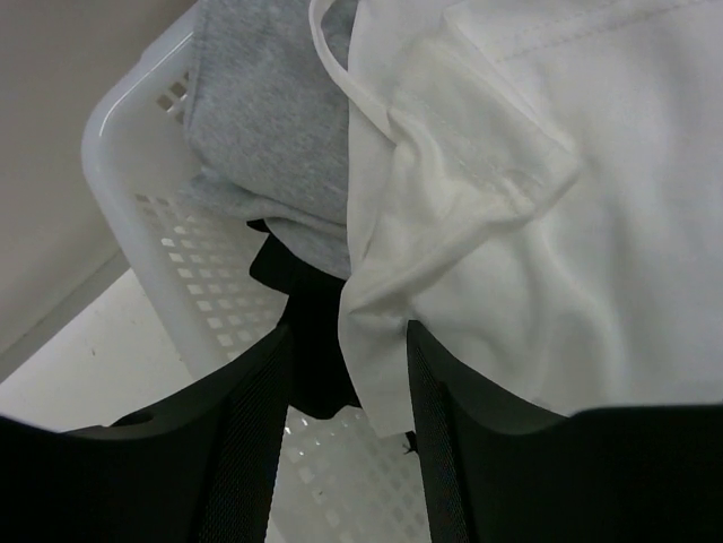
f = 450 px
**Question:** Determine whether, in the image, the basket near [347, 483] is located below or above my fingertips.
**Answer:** Below

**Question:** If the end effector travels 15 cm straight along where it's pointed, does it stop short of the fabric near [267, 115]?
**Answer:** No

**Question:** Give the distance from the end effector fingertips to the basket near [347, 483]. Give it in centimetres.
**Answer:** Approximately 10.1 cm

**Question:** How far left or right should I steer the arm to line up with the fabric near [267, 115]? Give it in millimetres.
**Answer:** 38 mm left

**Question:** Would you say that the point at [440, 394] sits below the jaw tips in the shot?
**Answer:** Yes

